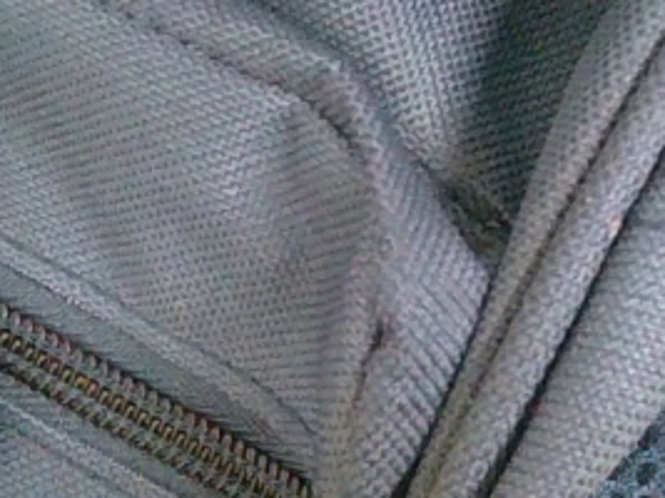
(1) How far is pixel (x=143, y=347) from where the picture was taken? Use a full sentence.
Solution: The distance from the camera to pixel (x=143, y=347) is 11.0 cm.
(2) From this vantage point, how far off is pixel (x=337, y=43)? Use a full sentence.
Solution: The distance between the lens and pixel (x=337, y=43) is 9.5 cm.
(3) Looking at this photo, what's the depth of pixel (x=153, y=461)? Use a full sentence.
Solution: The camera sees pixel (x=153, y=461) at a depth of 11.2 cm.
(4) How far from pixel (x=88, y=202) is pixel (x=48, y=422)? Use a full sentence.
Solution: distance from pixel (x=48, y=422) to pixel (x=88, y=202) is roughly 2.7 cm
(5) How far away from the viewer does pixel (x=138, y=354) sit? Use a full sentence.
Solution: The distance between the lens and pixel (x=138, y=354) is 11.0 cm.
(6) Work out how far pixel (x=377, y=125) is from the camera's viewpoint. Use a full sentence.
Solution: Pixel (x=377, y=125) lies at roughly 9.2 cm from the camera.
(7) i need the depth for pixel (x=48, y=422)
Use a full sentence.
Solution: The camera sees pixel (x=48, y=422) at a depth of 11.6 cm.
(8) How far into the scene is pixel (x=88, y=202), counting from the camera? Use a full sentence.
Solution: The distance from the camera to pixel (x=88, y=202) is 10.8 cm.
